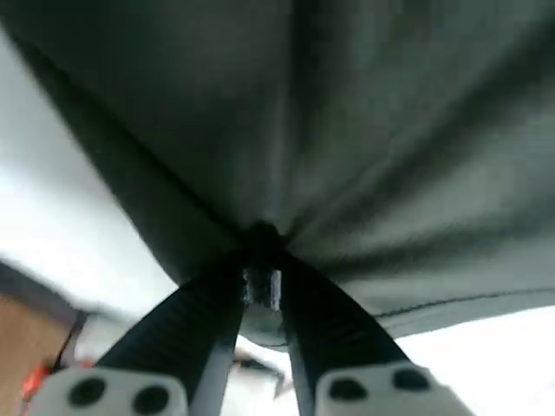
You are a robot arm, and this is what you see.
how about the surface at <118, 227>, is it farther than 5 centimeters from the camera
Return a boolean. true
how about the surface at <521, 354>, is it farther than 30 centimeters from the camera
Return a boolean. false
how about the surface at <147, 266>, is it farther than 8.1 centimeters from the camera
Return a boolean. true
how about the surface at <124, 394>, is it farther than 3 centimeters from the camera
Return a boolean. true
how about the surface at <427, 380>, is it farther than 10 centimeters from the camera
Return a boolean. false
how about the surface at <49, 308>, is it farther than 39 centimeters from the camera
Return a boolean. false
